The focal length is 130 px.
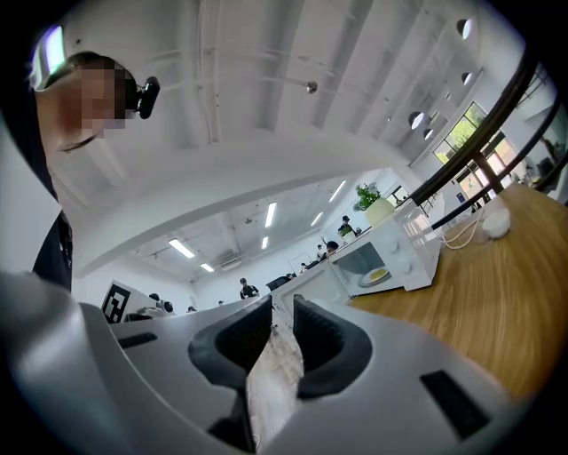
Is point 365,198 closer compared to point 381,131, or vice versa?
point 365,198

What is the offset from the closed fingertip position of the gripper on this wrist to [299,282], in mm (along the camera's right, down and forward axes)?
(80, 198, 509)

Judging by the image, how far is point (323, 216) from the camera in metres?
5.708

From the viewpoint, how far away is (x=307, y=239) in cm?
573.8

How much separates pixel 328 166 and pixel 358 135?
8.762 feet

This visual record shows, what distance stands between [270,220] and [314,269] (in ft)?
11.888

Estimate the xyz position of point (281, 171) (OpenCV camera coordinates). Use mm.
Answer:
(-38, -872, 1891)

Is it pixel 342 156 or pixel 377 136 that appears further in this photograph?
pixel 377 136

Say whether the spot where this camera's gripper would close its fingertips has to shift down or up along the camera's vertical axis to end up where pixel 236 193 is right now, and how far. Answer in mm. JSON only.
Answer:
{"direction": "up", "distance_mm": 491}

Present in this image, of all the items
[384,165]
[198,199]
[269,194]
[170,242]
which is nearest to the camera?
[198,199]

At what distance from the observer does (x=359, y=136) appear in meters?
3.500

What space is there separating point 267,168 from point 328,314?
203.1cm

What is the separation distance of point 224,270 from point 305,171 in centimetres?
485.4

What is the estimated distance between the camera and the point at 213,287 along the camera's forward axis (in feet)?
15.573

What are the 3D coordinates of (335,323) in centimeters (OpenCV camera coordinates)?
(2.7, 5.0, 6.1)

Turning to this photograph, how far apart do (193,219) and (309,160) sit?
2027 millimetres

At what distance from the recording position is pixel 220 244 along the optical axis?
4215 mm

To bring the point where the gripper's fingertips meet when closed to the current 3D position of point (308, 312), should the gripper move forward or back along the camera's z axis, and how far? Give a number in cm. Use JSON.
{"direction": "back", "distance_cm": 2.5}

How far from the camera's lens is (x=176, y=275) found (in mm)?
4010

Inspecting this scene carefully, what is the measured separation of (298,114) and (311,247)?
4636 millimetres

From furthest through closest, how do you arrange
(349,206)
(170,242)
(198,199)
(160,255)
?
(349,206)
(160,255)
(170,242)
(198,199)

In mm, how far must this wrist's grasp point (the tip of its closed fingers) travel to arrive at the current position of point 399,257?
407

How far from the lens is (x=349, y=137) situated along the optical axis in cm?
326.7

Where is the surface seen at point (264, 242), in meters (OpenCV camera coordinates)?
(-0.824, 0.501, 5.365)

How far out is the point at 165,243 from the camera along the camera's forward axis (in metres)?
2.685

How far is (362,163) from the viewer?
278.0cm
